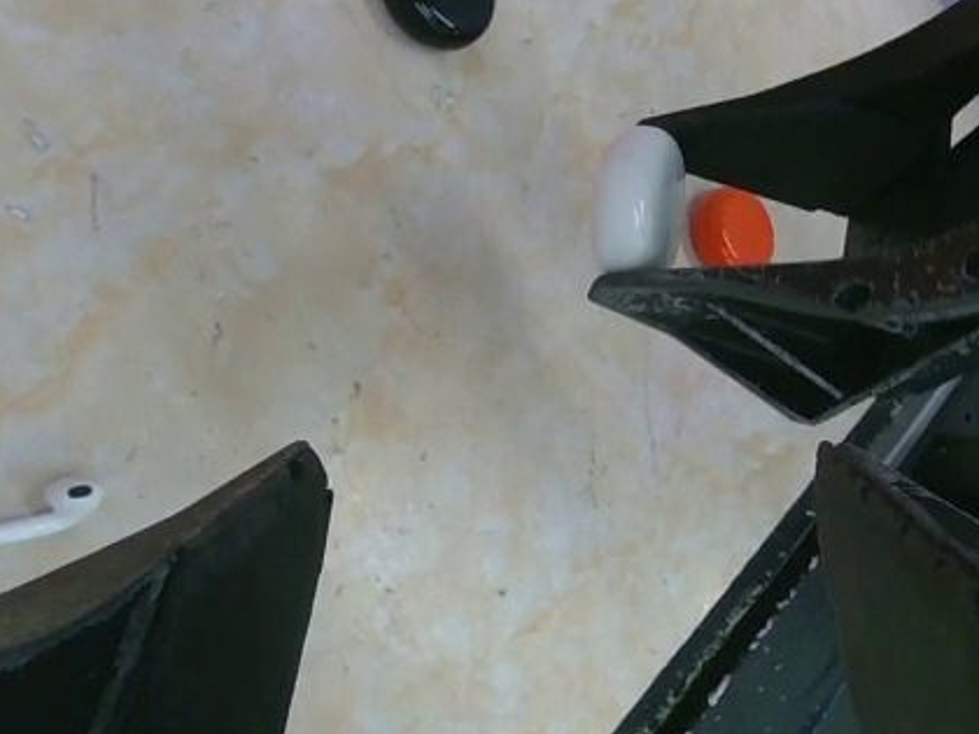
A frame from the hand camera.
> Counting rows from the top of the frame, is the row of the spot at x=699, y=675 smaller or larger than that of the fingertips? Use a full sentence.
The row number is larger for the spot at x=699, y=675.
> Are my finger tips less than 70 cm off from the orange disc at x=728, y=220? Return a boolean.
True
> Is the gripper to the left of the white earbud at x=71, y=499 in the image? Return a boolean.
False
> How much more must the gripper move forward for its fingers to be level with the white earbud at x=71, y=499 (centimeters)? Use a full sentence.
The remaining forward travel before the fingers are even with the white earbud at x=71, y=499 is 5.5 cm.
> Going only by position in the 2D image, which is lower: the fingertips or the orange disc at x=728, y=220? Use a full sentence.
The fingertips are lower in the 2D image.
